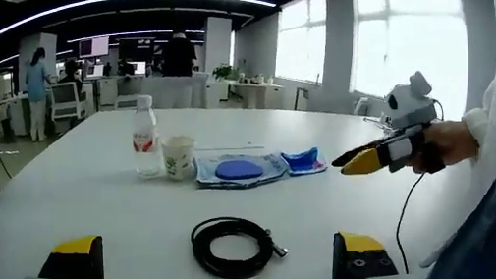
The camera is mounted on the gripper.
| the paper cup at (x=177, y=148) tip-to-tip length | 9.7 cm. |
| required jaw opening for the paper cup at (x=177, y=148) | 6.1 cm. |
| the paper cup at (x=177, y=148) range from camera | 40.2 cm. |
